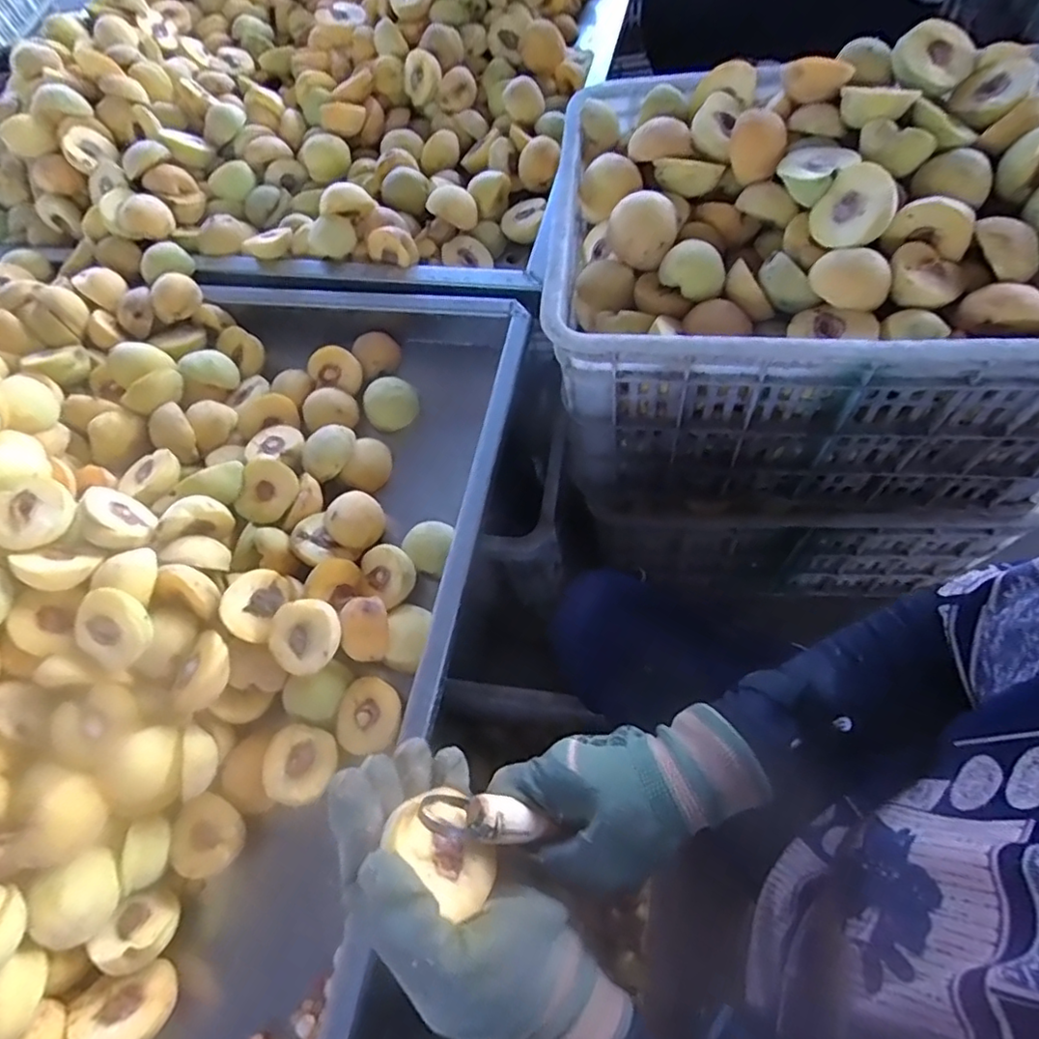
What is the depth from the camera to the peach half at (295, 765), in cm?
49.5
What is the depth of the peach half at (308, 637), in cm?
51.8
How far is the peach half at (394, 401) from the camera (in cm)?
65.6
